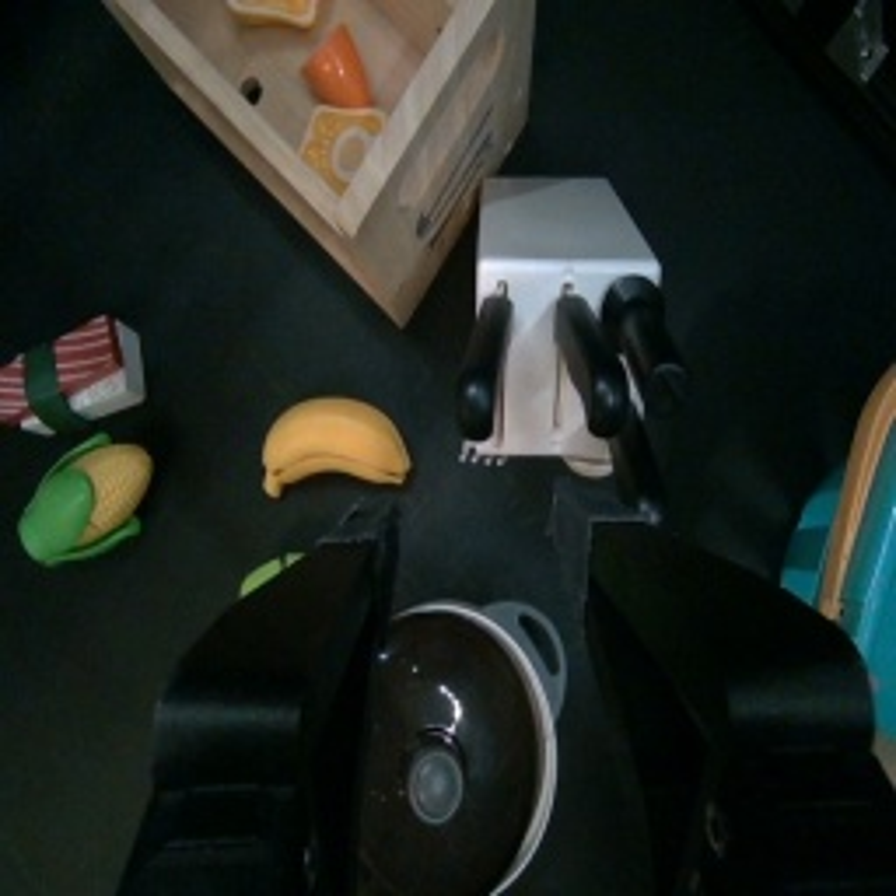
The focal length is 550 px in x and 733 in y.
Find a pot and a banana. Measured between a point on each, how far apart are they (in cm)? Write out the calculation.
Pot: at (456, 754), depth: about 25.2 cm
Banana: at (334, 446), depth: about 31.4 cm
Gap in the image plane: about 12.6 cm
Depth gap = 31.4 - 25.2 = 6.2 cm
Straight-line distance = sqrt(gap in the image plane^2 + depth gap^2) = sqrt(12.6^2 + 6.2^2) = 14.0 cm
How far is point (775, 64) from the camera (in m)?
0.331
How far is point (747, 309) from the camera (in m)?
0.323
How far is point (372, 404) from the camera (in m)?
0.341
